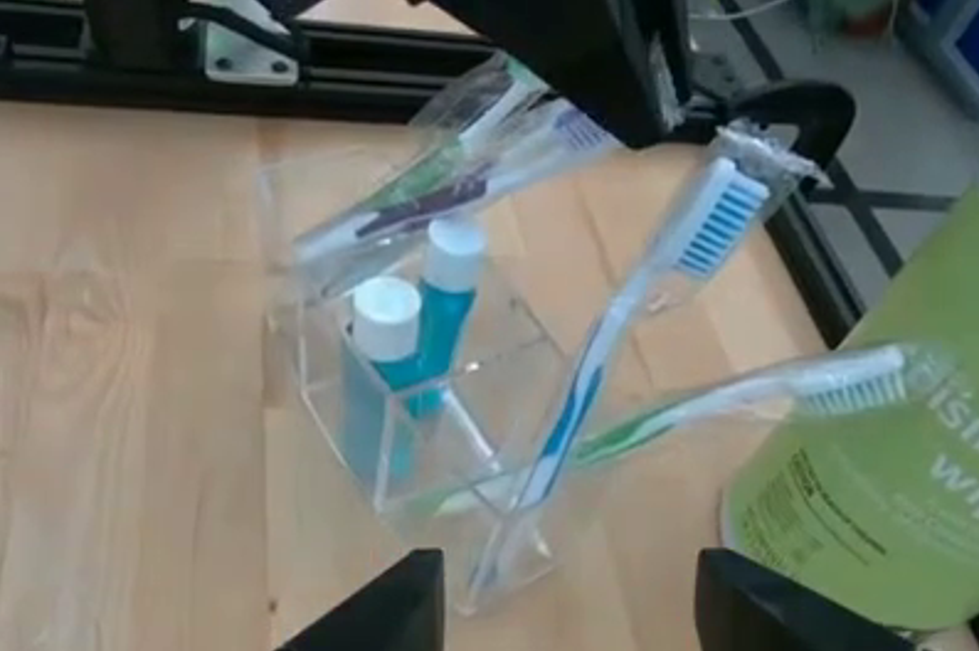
> For the white lid at [385, 302] to reach the location of the toothbrush at [711, 220], what distances along the camera's left/right, up/down and forward/back are needed?
right: 89 mm, up: 6 mm, back: 76 mm
> width of the white lid less than 50 mm? Answer yes or no.
yes
